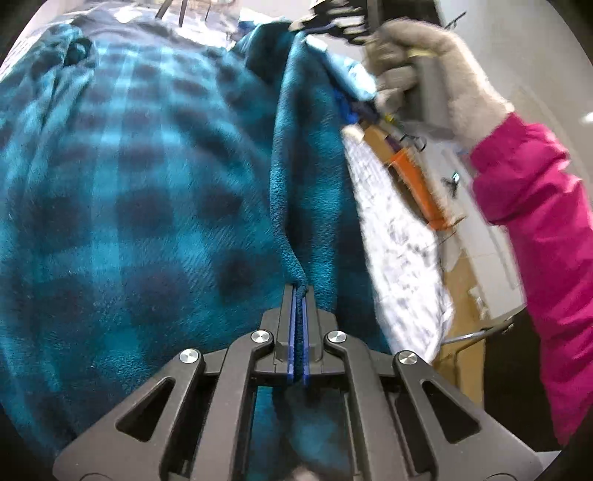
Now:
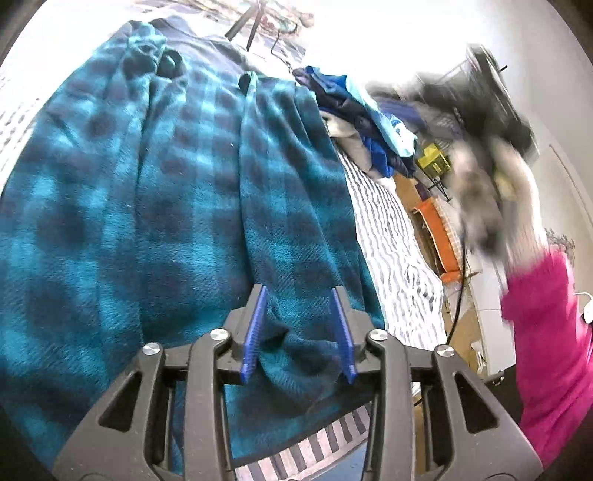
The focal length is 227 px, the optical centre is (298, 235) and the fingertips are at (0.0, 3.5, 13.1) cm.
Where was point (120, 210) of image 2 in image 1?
[5, 224]
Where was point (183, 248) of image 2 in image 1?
[80, 252]
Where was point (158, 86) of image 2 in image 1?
[63, 75]
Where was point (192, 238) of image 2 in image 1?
[90, 236]
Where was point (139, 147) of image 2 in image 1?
[34, 145]
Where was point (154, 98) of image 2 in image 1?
[57, 89]
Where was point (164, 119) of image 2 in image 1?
[58, 106]
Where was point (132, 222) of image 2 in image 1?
[15, 236]
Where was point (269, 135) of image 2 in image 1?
[184, 94]
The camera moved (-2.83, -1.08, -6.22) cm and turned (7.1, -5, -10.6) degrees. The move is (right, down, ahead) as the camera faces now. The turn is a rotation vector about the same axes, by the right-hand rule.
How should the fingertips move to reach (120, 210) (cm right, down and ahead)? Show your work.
Match in image 1: (5, 224)
Lens distortion: too large to triangulate
Estimated depth ≈ 11.4 cm
Right of the camera ≈ -11.7 cm
Down from the camera ≈ -1.6 cm
Offset = (right, down, depth) − fingertips = (-11.7, -1.6, 11.4) − (0.0, 3.5, 13.1) = (-11.7, -5.1, -1.7) cm
If I closed now, would that point be between the fingertips? no
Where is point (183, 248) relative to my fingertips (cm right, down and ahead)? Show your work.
Match in image 1: (80, 252)
Lens distortion: too large to triangulate
Estimated depth ≈ 15.1 cm
Right of the camera ≈ -8.5 cm
Down from the camera ≈ 0.9 cm
Offset = (right, down, depth) − fingertips = (-8.5, 0.9, 15.1) − (0.0, 3.5, 13.1) = (-8.5, -2.6, 2.0) cm
If I closed now, would that point be between the fingertips? no
